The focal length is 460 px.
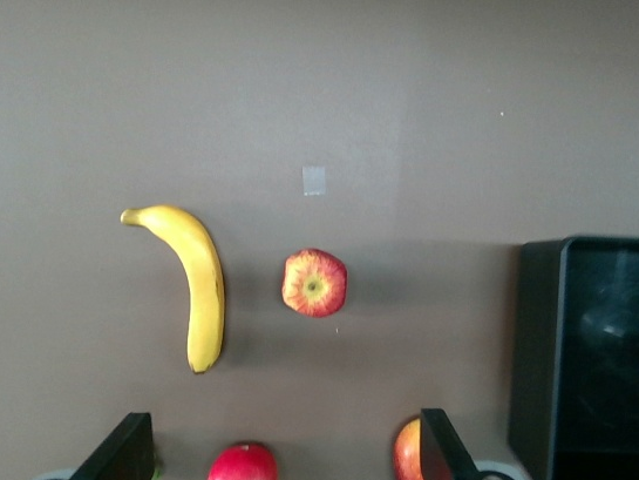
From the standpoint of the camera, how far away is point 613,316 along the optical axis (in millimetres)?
512

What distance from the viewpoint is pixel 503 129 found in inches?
19.39

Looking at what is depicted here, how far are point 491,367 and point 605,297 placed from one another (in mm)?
151

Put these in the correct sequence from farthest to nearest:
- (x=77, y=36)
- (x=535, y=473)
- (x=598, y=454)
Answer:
(x=598, y=454)
(x=77, y=36)
(x=535, y=473)

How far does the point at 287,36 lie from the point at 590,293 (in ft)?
1.43

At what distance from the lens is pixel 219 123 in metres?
0.49

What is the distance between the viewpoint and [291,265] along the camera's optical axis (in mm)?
450

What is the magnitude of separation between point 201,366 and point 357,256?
0.20 meters

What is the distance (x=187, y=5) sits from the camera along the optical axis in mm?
474

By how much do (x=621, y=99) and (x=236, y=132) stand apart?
41.9 centimetres

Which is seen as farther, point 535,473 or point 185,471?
point 185,471

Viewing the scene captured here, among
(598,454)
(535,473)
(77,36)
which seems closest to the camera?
(535,473)

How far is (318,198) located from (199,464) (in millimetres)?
333

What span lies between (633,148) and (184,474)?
62.4cm

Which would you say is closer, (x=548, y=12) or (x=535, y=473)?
(x=535, y=473)

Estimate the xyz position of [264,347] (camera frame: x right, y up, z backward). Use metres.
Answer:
(-0.062, -0.121, -0.507)

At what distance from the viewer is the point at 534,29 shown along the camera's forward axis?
484 millimetres

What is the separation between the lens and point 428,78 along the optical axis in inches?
19.14

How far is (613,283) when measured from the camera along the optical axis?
0.51 meters

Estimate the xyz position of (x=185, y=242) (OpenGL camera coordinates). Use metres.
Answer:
(-0.136, -0.002, -0.463)

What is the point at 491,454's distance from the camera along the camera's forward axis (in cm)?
52.2

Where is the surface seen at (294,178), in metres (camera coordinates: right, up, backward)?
(-0.027, 0.066, -0.492)

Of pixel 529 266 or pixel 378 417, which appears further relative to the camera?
pixel 378 417
